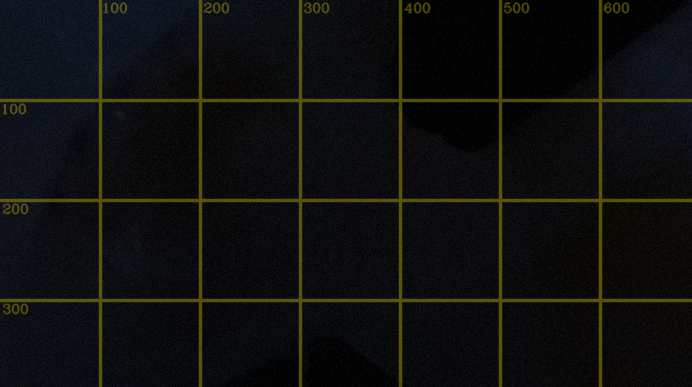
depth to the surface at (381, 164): 0.102 m
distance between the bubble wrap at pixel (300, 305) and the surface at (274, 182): 0.015 m
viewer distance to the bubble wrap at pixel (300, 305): 0.101 m
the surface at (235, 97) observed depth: 0.097 m
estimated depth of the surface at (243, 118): 0.098 m
